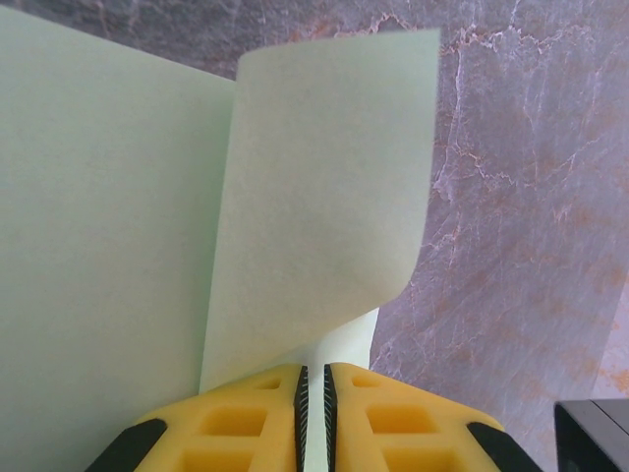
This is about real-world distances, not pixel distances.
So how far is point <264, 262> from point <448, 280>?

~8.6 centimetres.

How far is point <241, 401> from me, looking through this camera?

~7.1 centimetres.

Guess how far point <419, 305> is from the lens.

~12.8 centimetres.

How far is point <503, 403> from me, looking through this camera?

~22.7 centimetres.

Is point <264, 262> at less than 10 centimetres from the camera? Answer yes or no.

Yes.

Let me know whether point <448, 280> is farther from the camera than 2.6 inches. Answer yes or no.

Yes.

